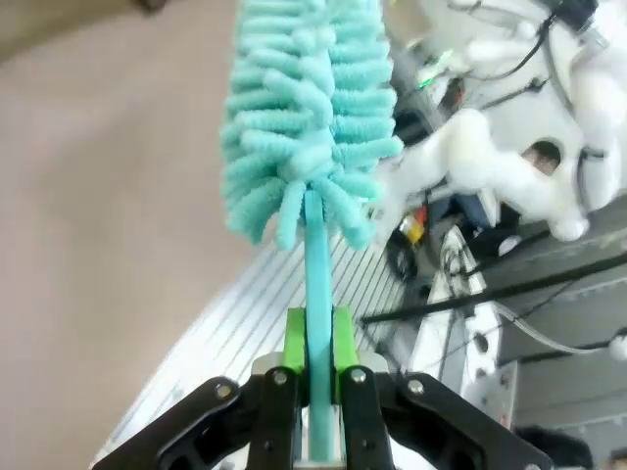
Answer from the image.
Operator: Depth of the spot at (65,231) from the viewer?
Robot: Estimated at 33.1 centimeters.
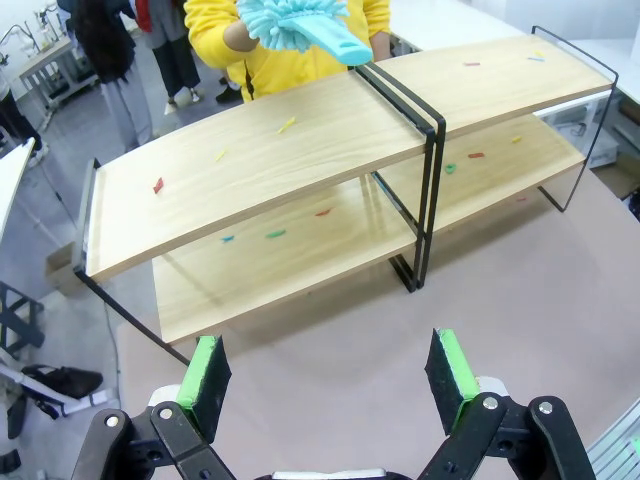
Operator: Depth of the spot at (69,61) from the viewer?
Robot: Estimated at 363.8 centimeters.
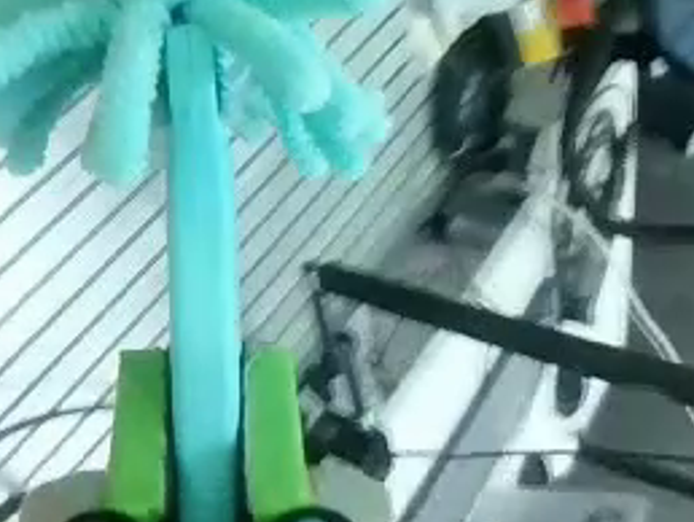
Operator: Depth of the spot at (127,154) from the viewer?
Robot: Estimated at 12.3 centimeters.
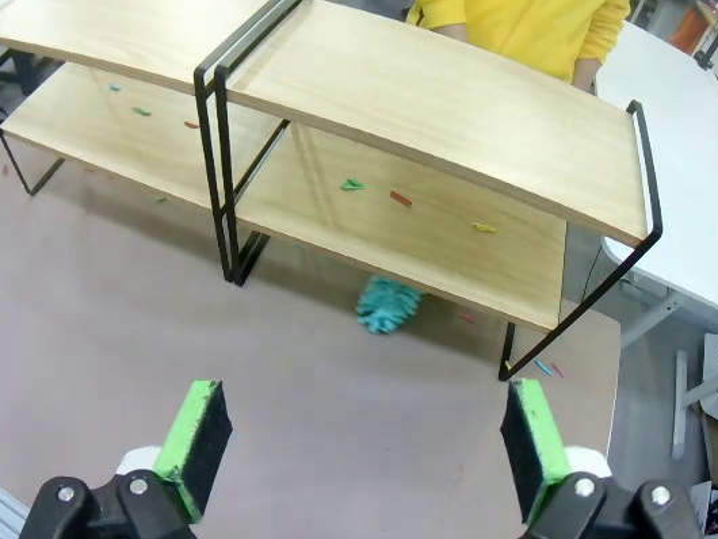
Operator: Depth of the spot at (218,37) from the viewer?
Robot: Estimated at 42.7 centimeters.
